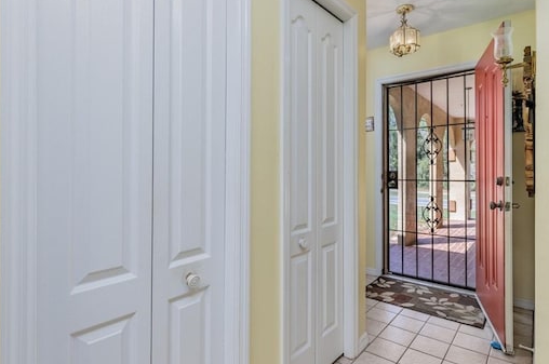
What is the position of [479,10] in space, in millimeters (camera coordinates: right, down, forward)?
(1805, -1516, 2494)

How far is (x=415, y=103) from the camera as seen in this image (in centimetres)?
321

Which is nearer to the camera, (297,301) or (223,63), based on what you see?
(223,63)

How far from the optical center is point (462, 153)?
298 cm

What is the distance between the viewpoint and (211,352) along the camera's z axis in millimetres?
1222

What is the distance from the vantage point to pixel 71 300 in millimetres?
858

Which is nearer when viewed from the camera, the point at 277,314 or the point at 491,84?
the point at 277,314

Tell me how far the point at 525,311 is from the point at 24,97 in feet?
11.6

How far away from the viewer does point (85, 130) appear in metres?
0.87

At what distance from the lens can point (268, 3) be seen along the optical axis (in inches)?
51.2

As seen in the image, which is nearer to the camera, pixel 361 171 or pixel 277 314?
pixel 277 314

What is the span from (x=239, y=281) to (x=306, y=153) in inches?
29.8

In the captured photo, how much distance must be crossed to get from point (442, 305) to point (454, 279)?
0.55 metres

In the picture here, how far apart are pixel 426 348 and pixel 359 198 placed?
1.13 metres

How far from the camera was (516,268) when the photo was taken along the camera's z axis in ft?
8.63

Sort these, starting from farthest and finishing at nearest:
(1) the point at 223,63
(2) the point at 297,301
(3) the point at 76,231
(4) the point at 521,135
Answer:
(4) the point at 521,135
(2) the point at 297,301
(1) the point at 223,63
(3) the point at 76,231

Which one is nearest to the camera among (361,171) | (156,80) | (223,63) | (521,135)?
(156,80)

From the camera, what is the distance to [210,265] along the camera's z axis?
3.98 feet

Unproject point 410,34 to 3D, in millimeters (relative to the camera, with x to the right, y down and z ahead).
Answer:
(1167, -1274, 2471)

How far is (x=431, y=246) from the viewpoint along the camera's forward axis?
326cm

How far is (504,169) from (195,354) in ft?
6.90

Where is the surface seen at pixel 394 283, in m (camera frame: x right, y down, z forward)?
(1.30, 1.08, 3.21)

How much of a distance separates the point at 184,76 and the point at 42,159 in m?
0.51
